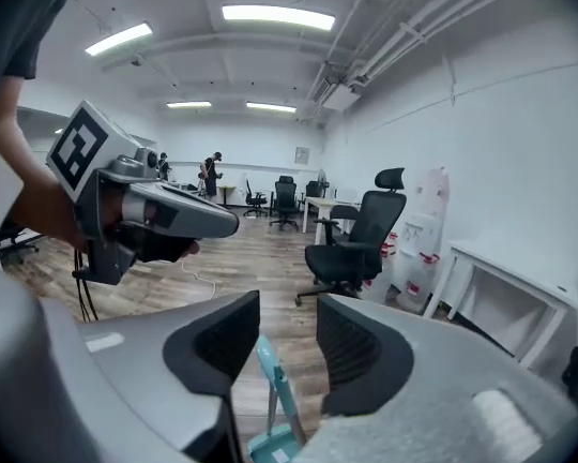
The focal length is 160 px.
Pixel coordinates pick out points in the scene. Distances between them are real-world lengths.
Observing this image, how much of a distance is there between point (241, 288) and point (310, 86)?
13.620 feet

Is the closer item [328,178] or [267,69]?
[267,69]

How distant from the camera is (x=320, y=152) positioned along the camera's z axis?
4.764m

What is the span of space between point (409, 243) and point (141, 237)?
1899mm

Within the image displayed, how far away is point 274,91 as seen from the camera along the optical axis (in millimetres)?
3018

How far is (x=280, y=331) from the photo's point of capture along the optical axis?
1042 mm

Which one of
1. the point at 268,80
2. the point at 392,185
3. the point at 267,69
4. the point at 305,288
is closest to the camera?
the point at 392,185

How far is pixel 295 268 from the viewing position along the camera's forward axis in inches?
75.13

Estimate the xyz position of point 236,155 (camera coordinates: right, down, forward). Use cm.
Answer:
(-165.1, -232.0, 449.3)

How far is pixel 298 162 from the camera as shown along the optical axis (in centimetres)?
480.3

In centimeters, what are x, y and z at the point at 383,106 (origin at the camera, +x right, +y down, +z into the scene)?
(151.1, -193.5, 187.2)

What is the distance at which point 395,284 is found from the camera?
5.135ft

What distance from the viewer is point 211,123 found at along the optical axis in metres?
4.027

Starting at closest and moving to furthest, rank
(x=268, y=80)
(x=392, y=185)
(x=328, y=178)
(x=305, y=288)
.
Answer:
(x=392, y=185) < (x=305, y=288) < (x=268, y=80) < (x=328, y=178)

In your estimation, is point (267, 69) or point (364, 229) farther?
point (267, 69)

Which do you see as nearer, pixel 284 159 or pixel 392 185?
pixel 392 185

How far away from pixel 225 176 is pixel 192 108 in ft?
8.054

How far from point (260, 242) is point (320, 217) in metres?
1.039

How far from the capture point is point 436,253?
4.204 feet

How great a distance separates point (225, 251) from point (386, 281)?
194.3cm

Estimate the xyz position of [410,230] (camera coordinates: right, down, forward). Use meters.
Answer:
(1.235, 0.015, 1.408)

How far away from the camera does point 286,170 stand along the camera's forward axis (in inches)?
191.62

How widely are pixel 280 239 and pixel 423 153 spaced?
2415 millimetres
